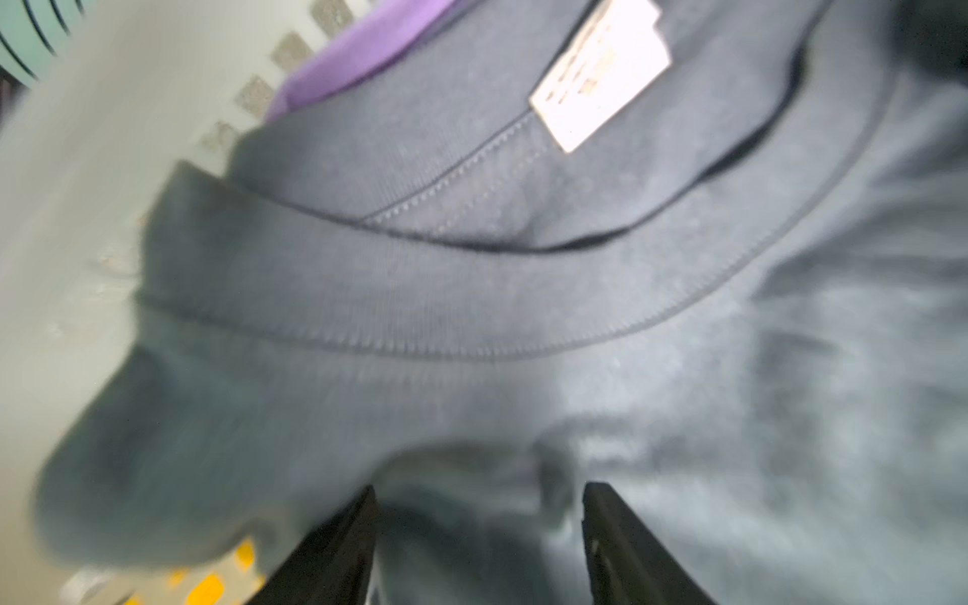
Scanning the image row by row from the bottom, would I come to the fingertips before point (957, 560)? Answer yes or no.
no

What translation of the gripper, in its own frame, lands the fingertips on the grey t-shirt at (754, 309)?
7.4cm to the right; 4.5cm up; 1.9cm forward

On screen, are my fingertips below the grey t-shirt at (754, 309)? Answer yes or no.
yes

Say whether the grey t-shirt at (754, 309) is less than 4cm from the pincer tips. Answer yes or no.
no

